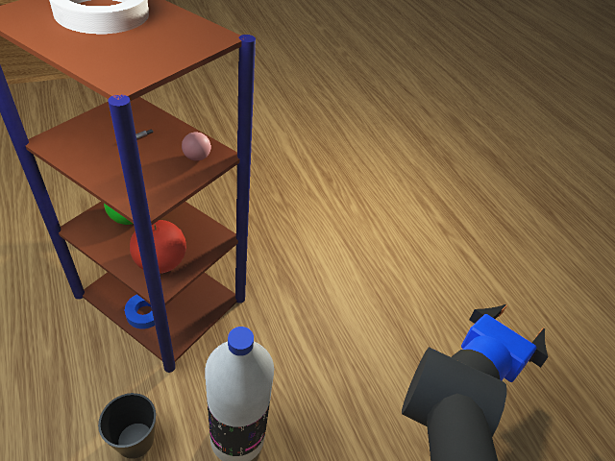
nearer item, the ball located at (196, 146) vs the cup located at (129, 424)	the ball
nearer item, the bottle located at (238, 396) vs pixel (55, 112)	the bottle located at (238, 396)
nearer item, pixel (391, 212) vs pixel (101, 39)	pixel (101, 39)
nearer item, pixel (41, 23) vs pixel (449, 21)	pixel (41, 23)
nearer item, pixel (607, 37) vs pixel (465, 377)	pixel (465, 377)
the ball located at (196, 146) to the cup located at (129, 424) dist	462 millimetres
